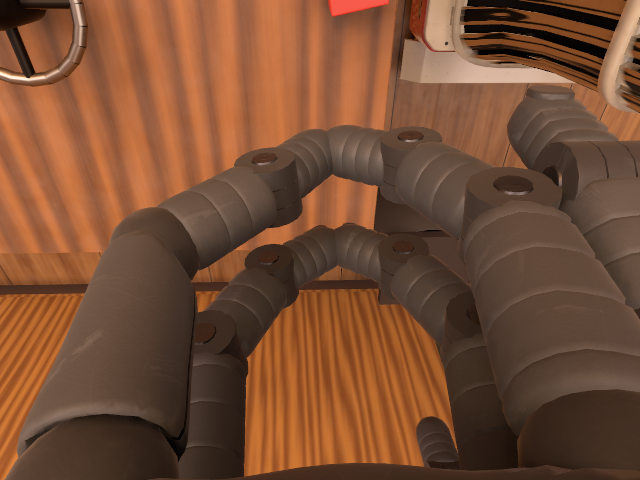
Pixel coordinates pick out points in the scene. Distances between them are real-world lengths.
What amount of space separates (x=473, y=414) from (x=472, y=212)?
0.04 meters

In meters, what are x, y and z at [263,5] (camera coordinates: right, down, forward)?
(-0.058, -0.241, 0.407)

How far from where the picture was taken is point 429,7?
905mm

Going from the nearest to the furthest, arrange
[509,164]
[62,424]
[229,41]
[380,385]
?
[62,424], [229,41], [380,385], [509,164]

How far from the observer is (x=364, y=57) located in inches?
17.32

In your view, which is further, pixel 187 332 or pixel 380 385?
pixel 380 385

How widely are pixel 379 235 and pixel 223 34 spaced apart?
1.250ft

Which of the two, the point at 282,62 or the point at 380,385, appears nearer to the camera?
the point at 282,62

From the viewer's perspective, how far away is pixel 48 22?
0.41 m

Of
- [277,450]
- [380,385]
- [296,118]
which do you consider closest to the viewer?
[296,118]

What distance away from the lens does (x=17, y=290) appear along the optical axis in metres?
1.66

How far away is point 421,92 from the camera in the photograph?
1.25m

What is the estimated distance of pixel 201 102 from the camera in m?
0.46

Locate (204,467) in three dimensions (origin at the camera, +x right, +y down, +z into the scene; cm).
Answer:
(-2.2, 4.4, 7.6)

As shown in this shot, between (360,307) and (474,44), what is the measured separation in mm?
1006

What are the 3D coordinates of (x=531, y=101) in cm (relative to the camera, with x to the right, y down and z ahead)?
(4.8, -3.2, 9.0)

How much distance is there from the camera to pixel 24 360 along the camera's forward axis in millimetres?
1375

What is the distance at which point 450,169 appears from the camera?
0.291 ft

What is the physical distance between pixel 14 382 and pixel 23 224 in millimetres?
1071

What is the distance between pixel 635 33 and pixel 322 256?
64.9 centimetres

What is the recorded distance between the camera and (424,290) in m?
0.11

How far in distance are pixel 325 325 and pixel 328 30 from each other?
1.22m
